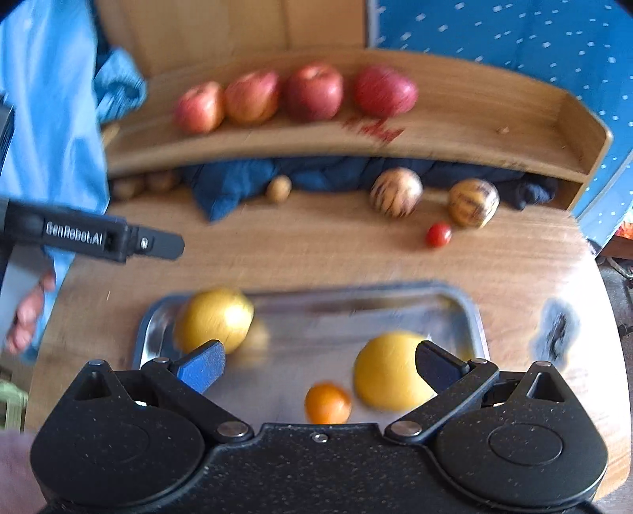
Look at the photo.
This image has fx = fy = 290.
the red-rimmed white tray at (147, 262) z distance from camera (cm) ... no red-rimmed white tray in view
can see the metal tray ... 1
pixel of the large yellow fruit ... (390, 369)
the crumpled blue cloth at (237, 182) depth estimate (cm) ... 31
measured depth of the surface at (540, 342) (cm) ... 22
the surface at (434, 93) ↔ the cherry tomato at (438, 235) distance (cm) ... 19
